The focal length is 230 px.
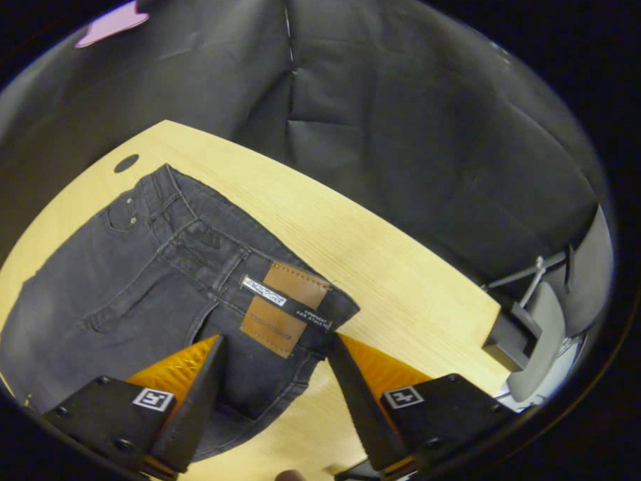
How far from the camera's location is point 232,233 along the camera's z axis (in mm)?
176

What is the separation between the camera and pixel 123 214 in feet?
0.617

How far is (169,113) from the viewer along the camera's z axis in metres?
0.362

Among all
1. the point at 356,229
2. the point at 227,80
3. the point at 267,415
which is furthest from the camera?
the point at 227,80

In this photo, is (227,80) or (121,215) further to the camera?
(227,80)

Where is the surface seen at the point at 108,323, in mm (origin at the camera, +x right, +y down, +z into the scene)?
(-172, 80, 114)

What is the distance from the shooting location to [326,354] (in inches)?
5.32

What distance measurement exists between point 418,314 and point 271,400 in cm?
13.0

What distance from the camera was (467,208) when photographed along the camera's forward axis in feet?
2.310

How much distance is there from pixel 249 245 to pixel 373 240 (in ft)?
0.354

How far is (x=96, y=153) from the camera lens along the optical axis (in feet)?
0.890

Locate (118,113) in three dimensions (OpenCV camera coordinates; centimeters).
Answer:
(-39.7, -32.0, 25.3)

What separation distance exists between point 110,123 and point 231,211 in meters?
0.434

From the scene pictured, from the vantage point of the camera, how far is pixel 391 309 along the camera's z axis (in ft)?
0.540

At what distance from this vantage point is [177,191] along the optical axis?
0.683 ft

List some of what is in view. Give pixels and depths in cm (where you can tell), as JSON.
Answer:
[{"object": "dark box", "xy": [503, 339]}, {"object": "wooden table", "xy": [401, 286], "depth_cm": 17.7}, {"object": "chair", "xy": [535, 329]}]

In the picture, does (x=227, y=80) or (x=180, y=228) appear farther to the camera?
(x=227, y=80)

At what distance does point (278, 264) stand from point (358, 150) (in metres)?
0.690
